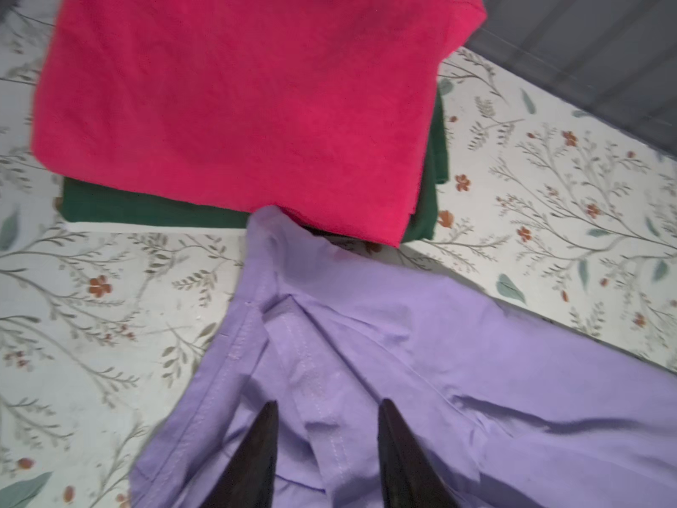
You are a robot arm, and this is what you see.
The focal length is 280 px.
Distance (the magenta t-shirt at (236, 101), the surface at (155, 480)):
22 cm.
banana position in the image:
Banana not visible.
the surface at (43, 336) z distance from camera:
18 cm.
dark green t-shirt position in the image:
(140, 211)
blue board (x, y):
Not in view.
